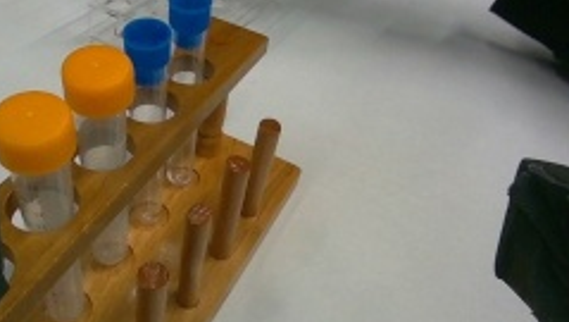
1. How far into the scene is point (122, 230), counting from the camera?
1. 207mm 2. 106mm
1
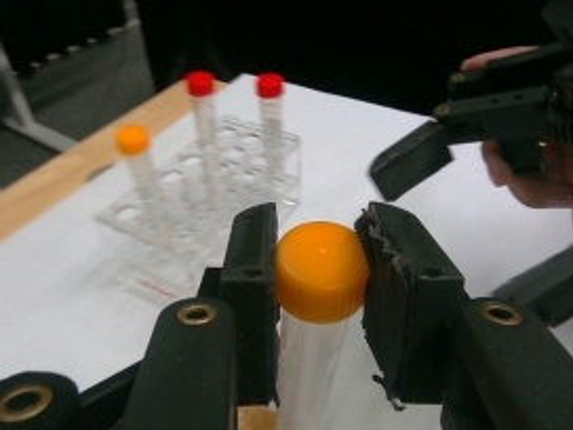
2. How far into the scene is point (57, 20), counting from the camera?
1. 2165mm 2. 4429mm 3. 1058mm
1
